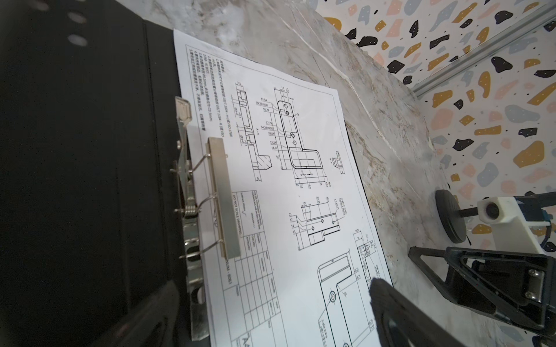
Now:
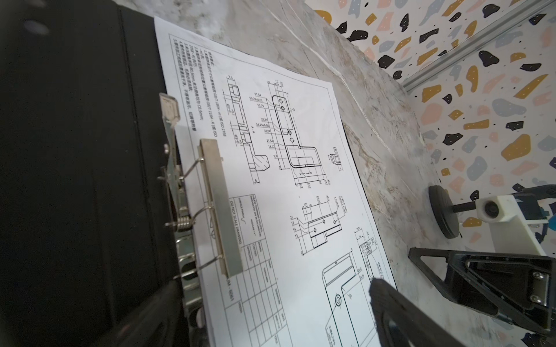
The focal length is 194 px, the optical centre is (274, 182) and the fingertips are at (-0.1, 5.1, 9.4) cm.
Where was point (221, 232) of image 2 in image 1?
[222, 218]
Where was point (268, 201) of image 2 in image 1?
[268, 197]
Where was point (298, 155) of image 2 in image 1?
[300, 157]
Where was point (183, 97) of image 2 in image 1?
[195, 101]
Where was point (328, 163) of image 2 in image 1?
[330, 166]
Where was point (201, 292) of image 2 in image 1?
[202, 273]
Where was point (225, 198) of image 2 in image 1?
[228, 190]
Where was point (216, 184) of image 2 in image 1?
[220, 177]
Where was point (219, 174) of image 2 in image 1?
[223, 169]
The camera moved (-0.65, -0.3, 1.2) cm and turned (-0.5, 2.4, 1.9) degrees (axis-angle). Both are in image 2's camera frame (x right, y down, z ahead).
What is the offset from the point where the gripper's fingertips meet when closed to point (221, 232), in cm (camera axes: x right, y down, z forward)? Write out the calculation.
Same point in image 1: (222, 218)
Lens distortion: small, but non-square pixels can throw off triangulation
Depth by eye ≈ 11.3 cm
Right of the camera ≈ -3.1 cm
Down from the camera ≈ 2.7 cm
Offset = (right, down, depth) − fingertips = (-3.1, 2.7, 11.3) − (-0.1, 5.1, 9.4) = (-3.0, -2.4, 1.9) cm
Between the fingers? no
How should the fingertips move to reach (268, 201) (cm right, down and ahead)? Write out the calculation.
Same point in image 1: (268, 197)
Lens distortion: small
Without the rotation = (268, 197) rotated by (0.5, -2.4, -1.9) degrees = (260, 196)
Disparity in x = 260 − 268 = -8 px, too small to triangulate
Depth by eye ≈ 15.0 cm
Right of the camera ≈ -0.5 cm
Down from the camera ≈ 1.3 cm
Offset = (right, down, depth) − fingertips = (-0.5, 1.3, 15.0) − (-0.1, 5.1, 9.4) = (-0.4, -3.8, 5.6) cm
Between the fingers? no
